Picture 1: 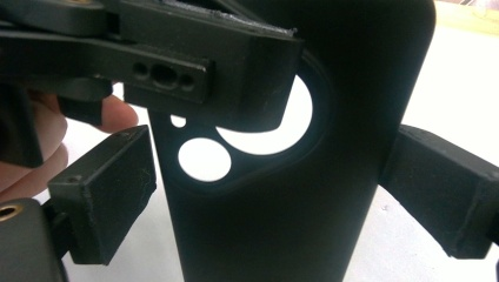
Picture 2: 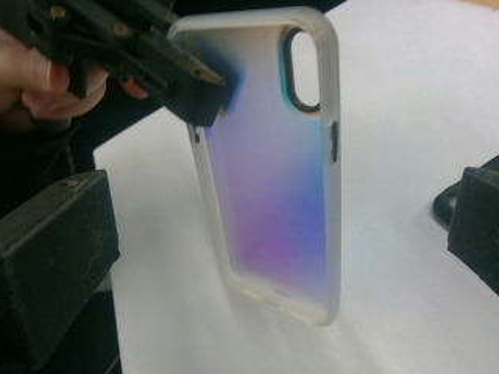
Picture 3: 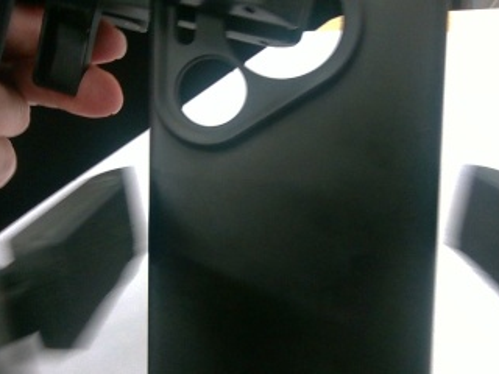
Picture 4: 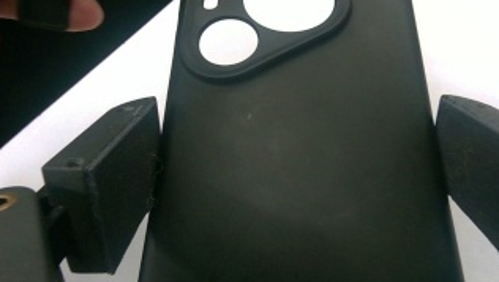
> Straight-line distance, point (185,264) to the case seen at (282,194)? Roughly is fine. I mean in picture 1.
roughly 5 centimetres
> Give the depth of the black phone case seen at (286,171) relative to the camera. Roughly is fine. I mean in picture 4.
roughly 9 centimetres
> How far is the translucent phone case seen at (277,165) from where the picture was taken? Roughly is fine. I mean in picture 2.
roughly 15 centimetres
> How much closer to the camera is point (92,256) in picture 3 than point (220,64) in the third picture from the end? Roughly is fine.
7 centimetres
